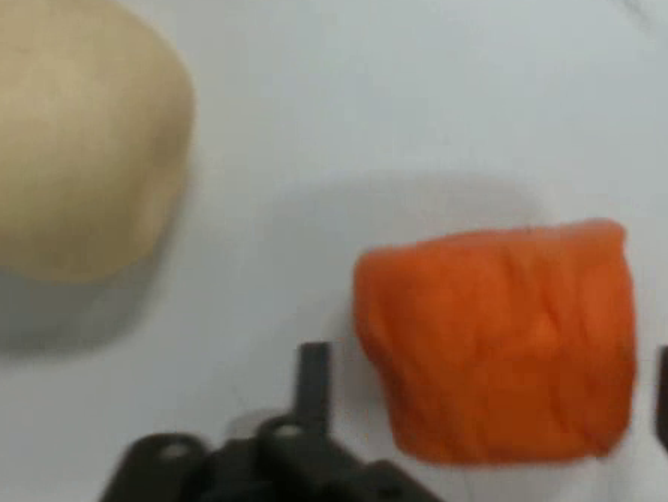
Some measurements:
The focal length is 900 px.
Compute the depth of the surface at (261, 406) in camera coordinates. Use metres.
0.243
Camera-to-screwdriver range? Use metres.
Screwdriver not visible.
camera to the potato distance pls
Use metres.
0.191
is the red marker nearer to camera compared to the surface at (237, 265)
Not visible.
